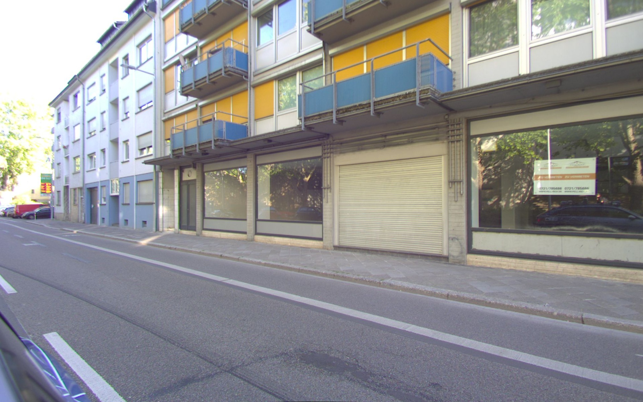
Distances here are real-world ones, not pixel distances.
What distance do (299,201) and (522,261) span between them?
14.7 meters

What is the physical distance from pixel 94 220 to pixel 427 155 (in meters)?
29.0

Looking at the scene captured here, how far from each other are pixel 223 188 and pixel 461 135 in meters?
12.0

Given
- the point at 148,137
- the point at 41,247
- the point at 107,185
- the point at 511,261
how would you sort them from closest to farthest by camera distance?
1. the point at 511,261
2. the point at 41,247
3. the point at 148,137
4. the point at 107,185

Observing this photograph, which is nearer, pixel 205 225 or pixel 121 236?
pixel 205 225

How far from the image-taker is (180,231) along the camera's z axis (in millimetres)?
17203

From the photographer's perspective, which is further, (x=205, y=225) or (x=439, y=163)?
(x=205, y=225)

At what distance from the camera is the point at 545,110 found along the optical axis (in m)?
6.91

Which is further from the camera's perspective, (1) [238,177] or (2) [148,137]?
(2) [148,137]

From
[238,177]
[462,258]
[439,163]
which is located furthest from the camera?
[238,177]

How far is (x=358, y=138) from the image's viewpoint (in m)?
9.90

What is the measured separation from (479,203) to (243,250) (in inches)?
288

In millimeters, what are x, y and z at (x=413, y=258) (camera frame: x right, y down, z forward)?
(2525, 1474, 8683)

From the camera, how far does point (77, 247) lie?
13.5 meters

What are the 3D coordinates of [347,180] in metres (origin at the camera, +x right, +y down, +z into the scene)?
(0.93, -0.56, 10.17)

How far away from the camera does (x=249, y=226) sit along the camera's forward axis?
13.2m

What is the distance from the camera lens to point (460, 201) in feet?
25.8

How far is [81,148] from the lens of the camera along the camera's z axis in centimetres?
2959

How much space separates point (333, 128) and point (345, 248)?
3.49m

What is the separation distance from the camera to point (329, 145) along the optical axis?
10470mm

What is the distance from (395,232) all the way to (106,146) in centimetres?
2422

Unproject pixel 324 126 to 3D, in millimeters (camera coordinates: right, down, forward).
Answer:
(225, -2011, 9445)

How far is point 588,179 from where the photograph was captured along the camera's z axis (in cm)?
640
